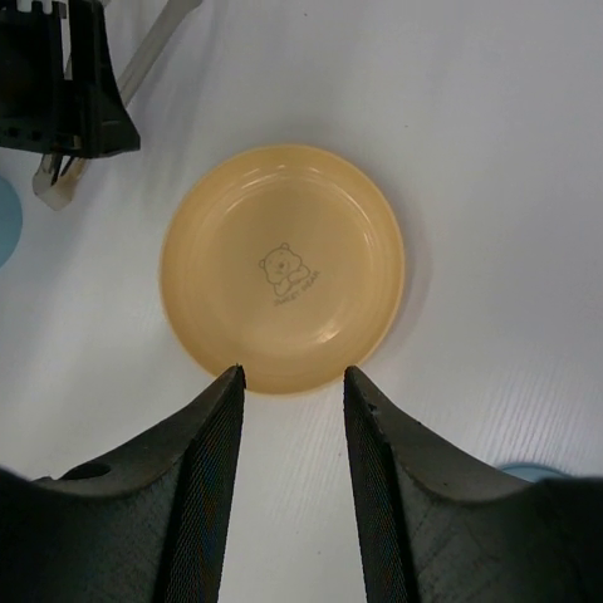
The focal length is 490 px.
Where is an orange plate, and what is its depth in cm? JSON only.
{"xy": [284, 270], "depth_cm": 40.4}
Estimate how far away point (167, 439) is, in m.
0.089
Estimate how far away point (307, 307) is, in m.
0.397
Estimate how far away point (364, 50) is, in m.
0.407
